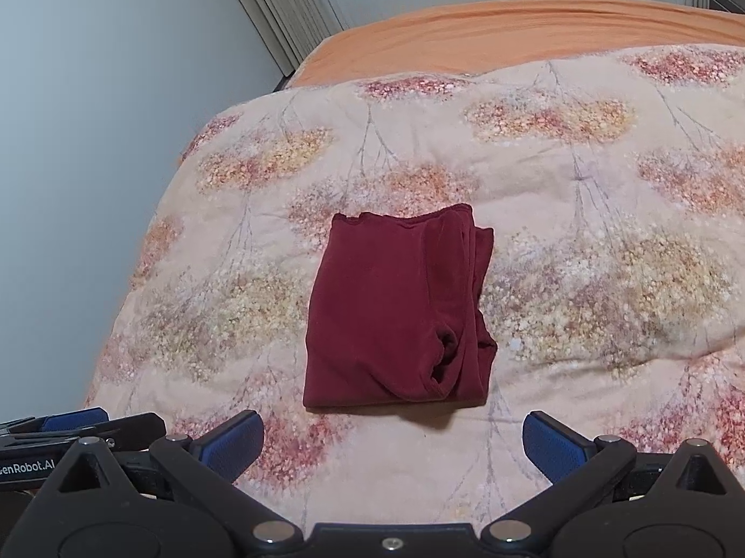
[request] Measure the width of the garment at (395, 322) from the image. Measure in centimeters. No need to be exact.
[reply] 20 cm
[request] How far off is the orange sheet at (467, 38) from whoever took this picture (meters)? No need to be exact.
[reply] 0.99 m
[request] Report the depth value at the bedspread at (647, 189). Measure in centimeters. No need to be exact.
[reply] 44 cm
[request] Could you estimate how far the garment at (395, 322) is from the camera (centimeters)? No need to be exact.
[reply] 44 cm
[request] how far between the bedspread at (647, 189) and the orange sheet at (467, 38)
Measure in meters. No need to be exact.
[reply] 0.87 m
